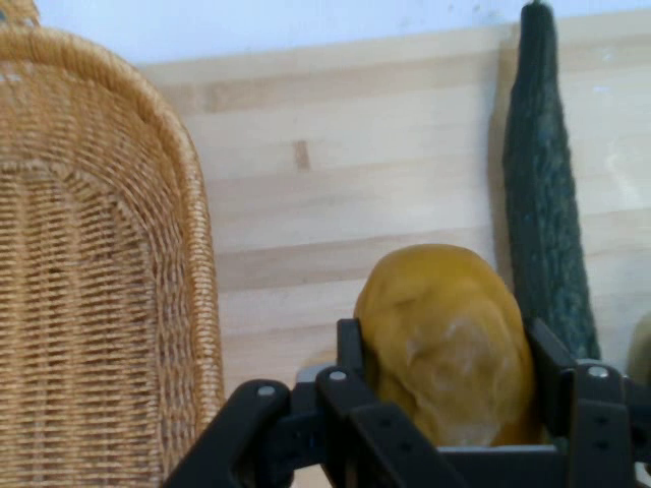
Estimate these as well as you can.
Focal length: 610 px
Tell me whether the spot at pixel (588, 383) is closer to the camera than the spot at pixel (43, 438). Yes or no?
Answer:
Yes.
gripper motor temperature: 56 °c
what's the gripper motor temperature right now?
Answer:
the gripper motor is reading 56 °c.
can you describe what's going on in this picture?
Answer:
a black gripper is around a lumpy yellow-orange item above a light wooden surface. there's a woven basket on the left and a long dark green vegetable, like a cucumber, on the right.
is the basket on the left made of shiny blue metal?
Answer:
no, it's a tan woven basket that looks like wicker.
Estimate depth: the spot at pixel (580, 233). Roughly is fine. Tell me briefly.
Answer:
The camera is 0.32 m from the spot at pixel (580, 233).
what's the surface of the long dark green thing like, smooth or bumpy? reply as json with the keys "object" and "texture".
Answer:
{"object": "long dark green vegetable", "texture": "bumpy"}
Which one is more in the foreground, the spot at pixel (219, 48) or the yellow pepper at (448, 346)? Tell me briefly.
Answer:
The yellow pepper at (448, 346) is nearer the lens.
